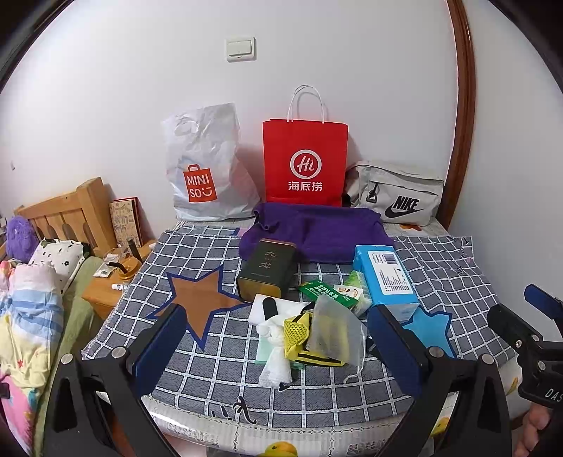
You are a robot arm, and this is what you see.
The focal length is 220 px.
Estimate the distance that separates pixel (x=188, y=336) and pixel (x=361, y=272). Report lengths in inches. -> The distance is about 12.8 inches.
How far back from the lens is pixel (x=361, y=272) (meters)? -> I'd say 0.377 meters.
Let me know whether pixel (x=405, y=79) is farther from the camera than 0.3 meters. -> yes
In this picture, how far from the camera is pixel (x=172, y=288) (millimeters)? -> Somewhere near 398 millimeters.
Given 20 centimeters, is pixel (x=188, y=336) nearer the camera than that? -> no
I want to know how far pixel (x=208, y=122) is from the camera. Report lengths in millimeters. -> 424 millimeters or so.
